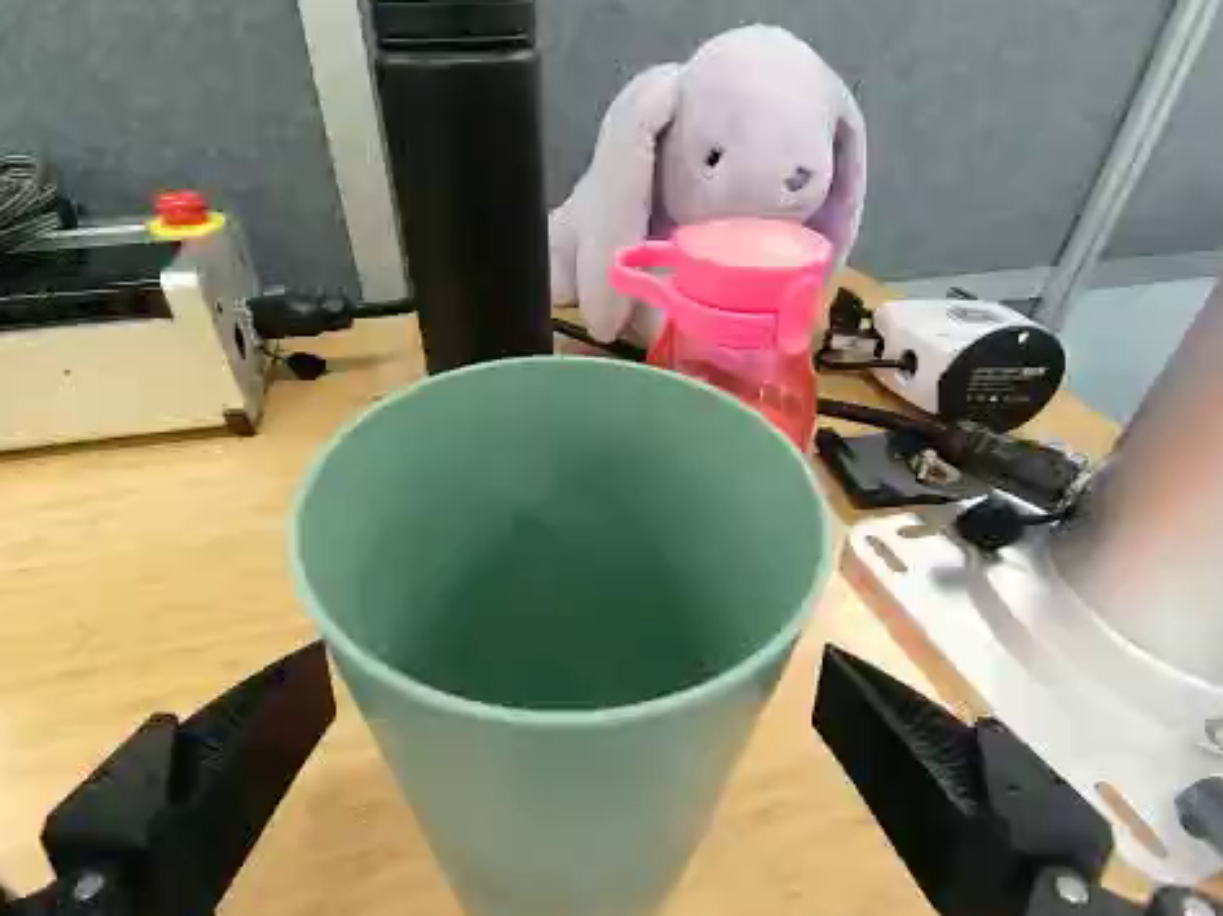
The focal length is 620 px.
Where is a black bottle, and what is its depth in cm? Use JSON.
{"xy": [453, 1], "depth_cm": 23.0}
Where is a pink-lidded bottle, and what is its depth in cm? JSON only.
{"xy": [735, 285], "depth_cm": 18.5}
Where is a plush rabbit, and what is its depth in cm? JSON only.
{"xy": [745, 130], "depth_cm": 35.4}
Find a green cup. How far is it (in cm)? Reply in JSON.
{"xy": [562, 557], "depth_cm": 16.8}
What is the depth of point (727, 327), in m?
0.192
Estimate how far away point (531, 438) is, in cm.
14.7
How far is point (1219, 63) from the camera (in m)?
0.673
